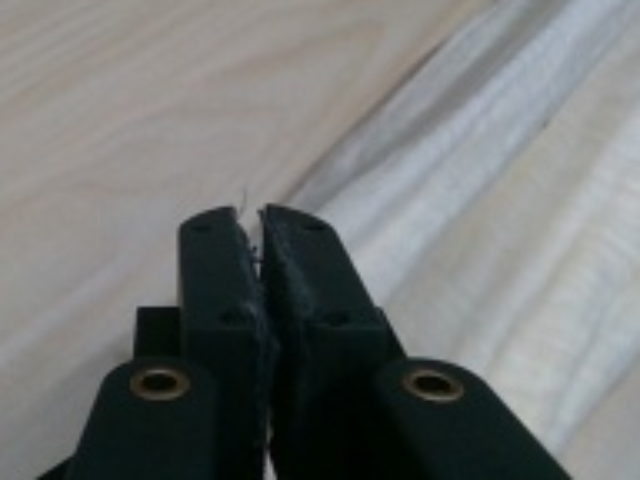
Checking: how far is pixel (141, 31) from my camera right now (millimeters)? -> approx. 224 mm
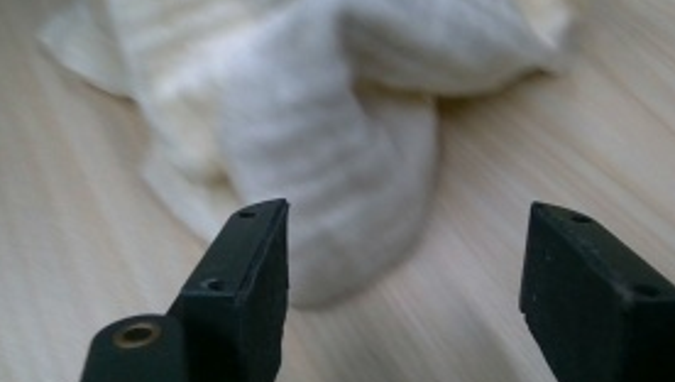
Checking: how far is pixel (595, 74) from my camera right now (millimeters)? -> approx. 157 mm
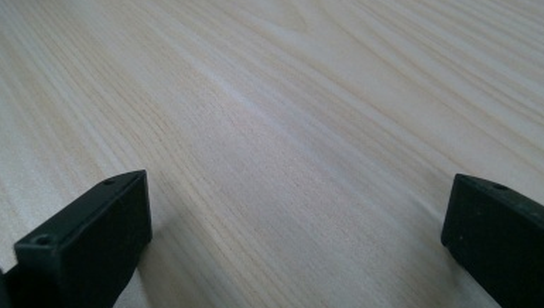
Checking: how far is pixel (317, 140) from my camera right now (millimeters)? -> approx. 114 mm
